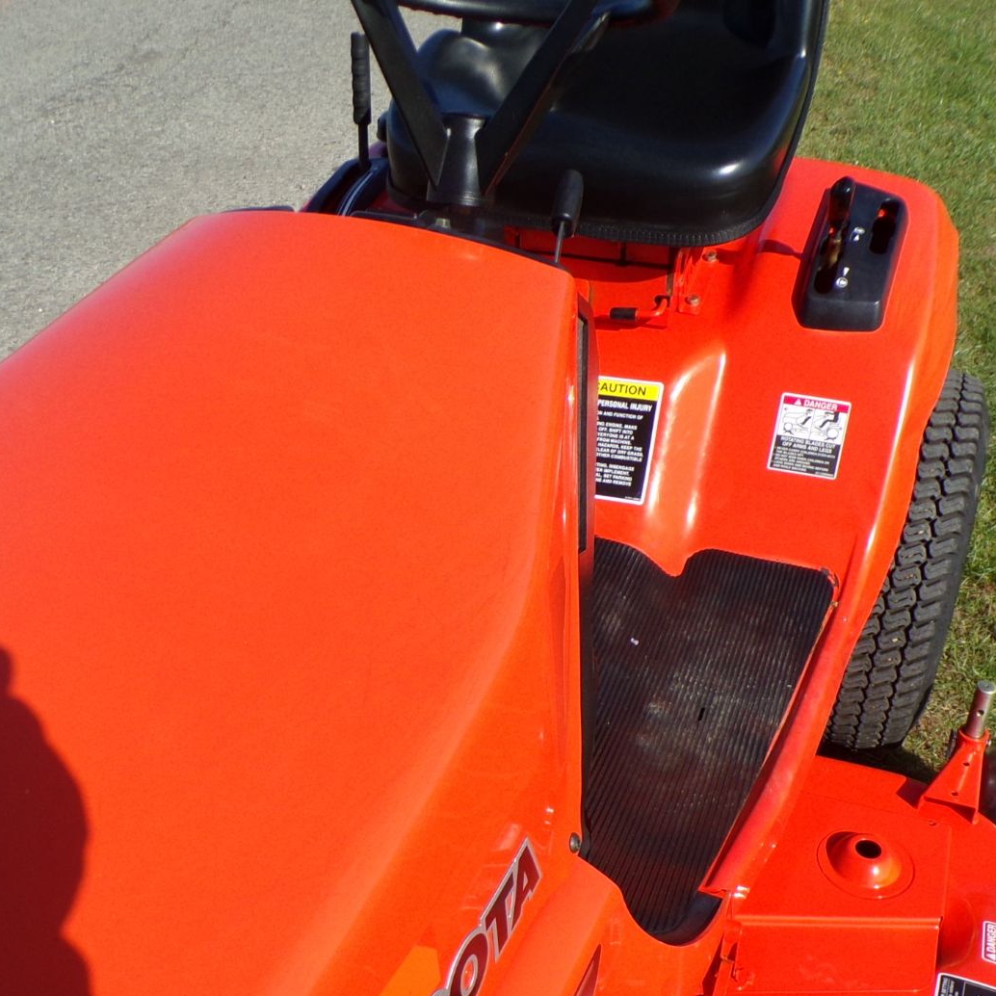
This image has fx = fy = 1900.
- Given the black plastic trim located at 853,259 and the surface at 220,787, return the one closer to the camera.
- the surface at 220,787
- Tell me the distance from the camera to the surface at 886,892.
- approximately 174 centimeters
- Checking: how far is the control lever located at 360,94 from my camera right now?
- approximately 177 centimeters
